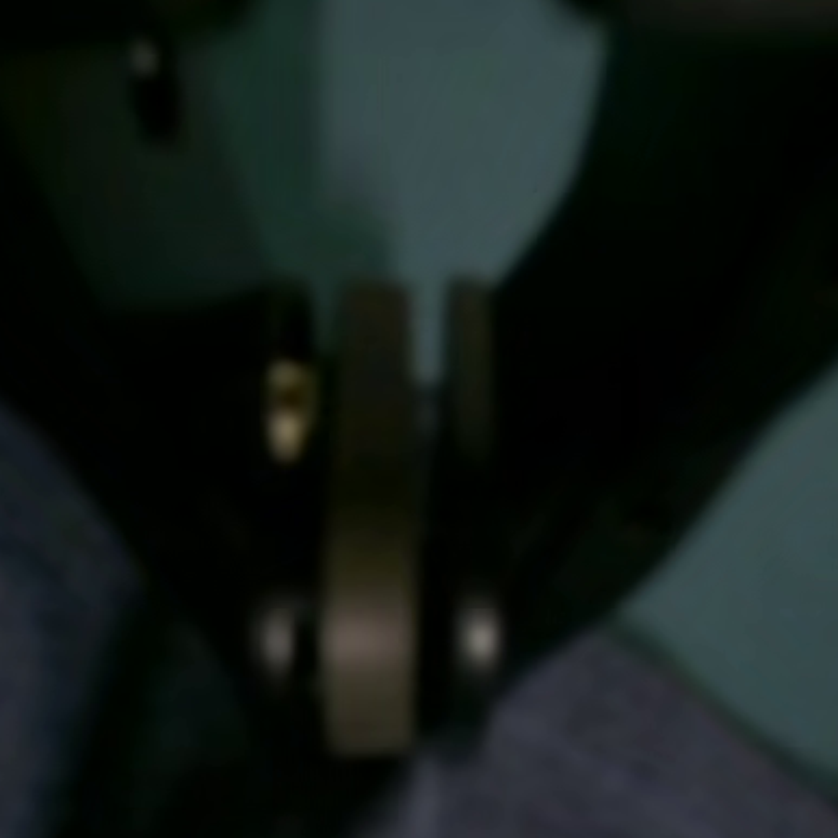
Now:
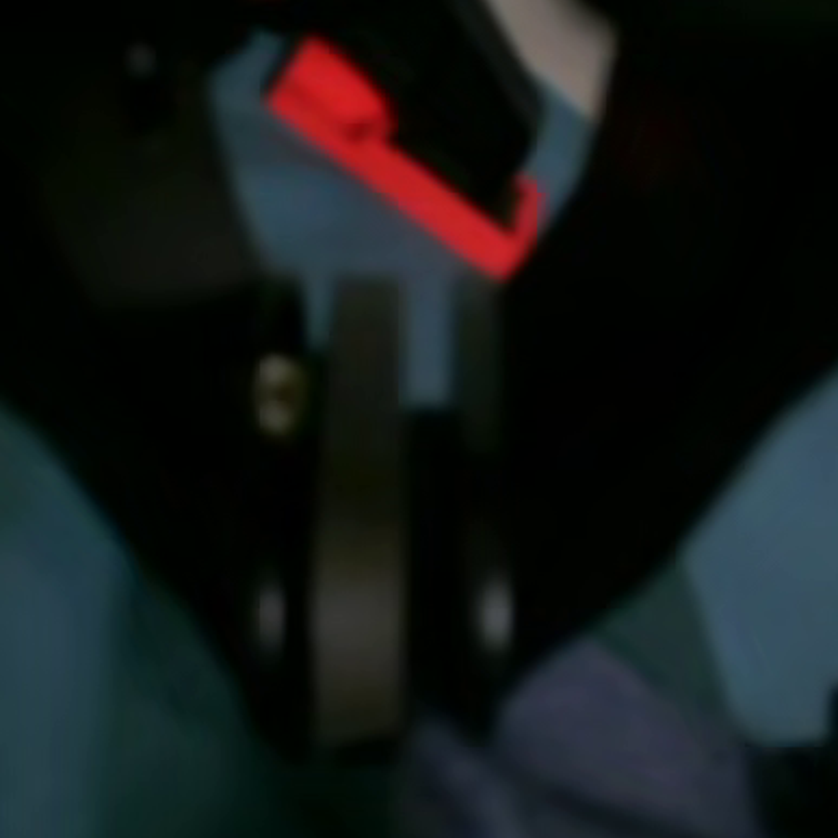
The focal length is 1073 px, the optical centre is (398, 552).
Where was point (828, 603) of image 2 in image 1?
[377, 169]
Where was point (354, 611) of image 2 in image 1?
moved
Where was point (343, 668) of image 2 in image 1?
on the gripper
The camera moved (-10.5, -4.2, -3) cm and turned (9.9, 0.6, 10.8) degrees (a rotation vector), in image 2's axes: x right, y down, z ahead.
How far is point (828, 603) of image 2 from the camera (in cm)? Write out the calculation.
Match in image 1: (377, 169)
Lens distortion: too large to triangulate
Depth by eye ~ 23.1 cm
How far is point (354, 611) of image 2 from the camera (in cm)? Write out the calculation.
Match in image 1: it moved, so can't triangulate
Depth by eye ~ 8.9 cm
